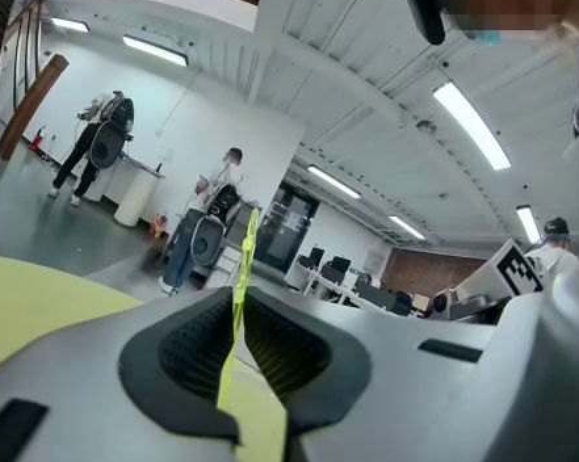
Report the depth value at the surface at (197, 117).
89.6 in
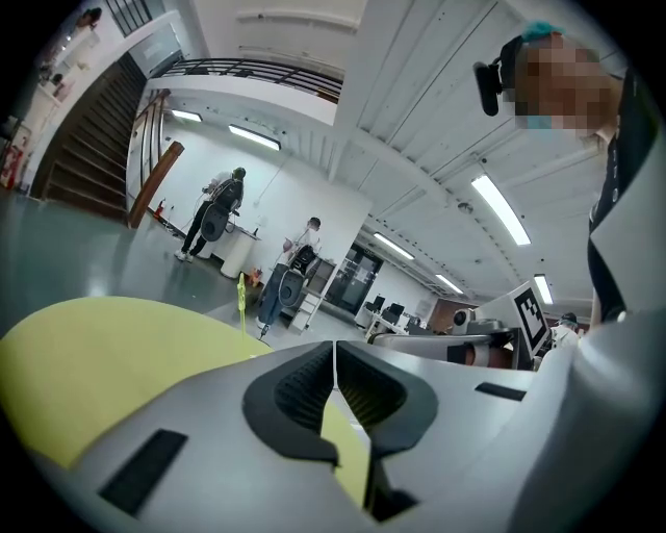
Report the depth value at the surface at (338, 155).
77.3 in
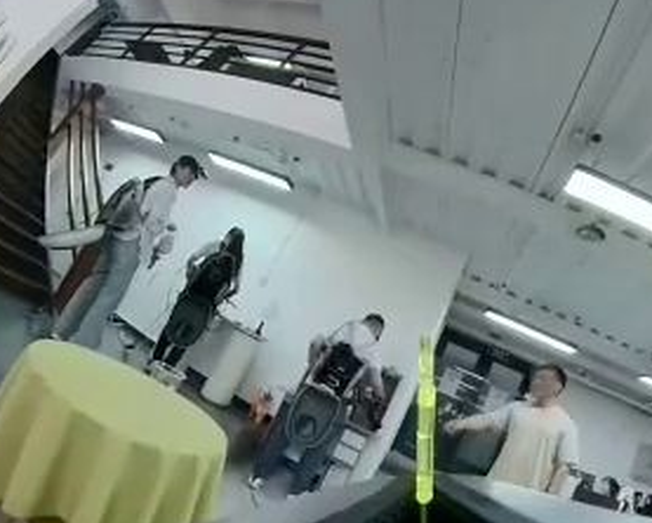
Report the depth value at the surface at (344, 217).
158.8 in
